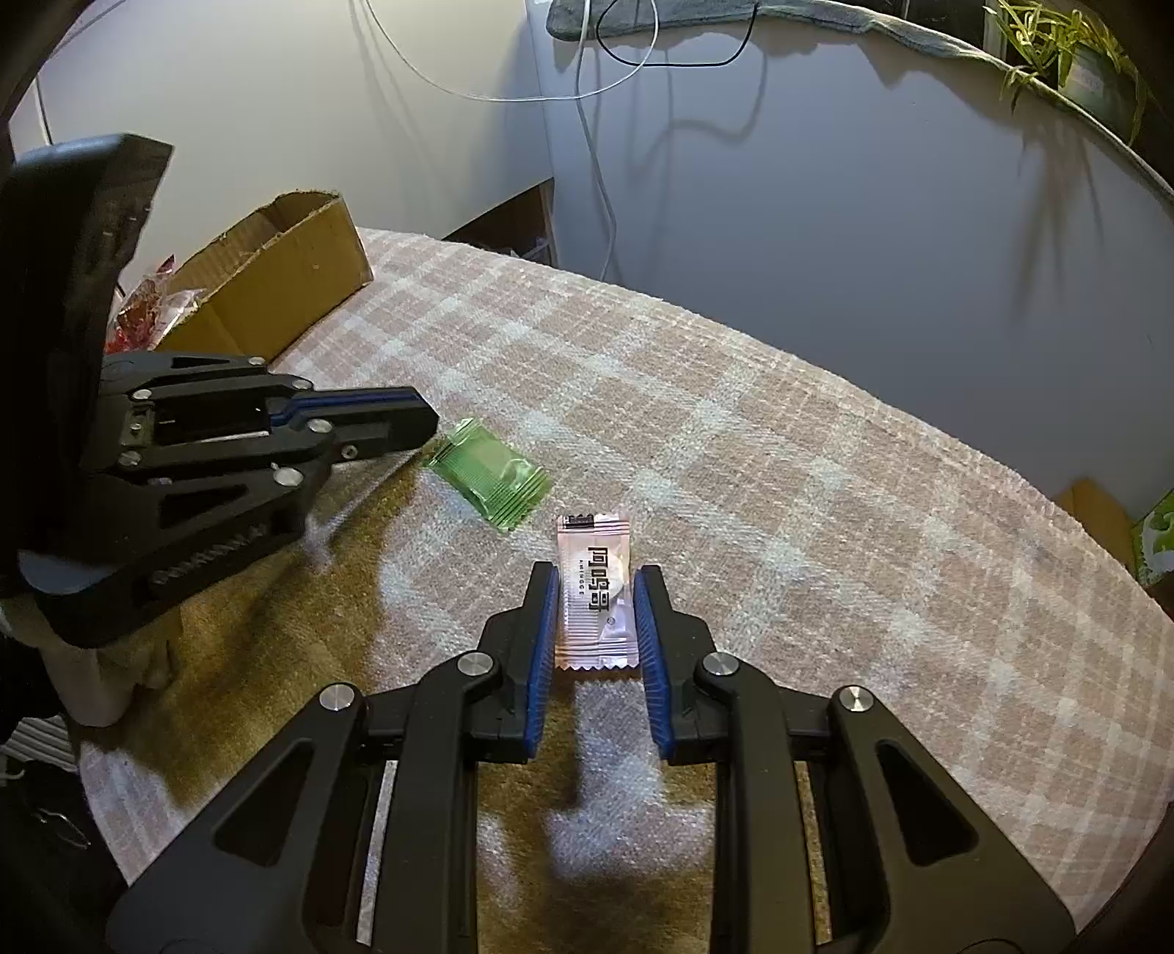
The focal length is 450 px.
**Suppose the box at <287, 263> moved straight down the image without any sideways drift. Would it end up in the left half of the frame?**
yes

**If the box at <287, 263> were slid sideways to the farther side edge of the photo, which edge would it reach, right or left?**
right

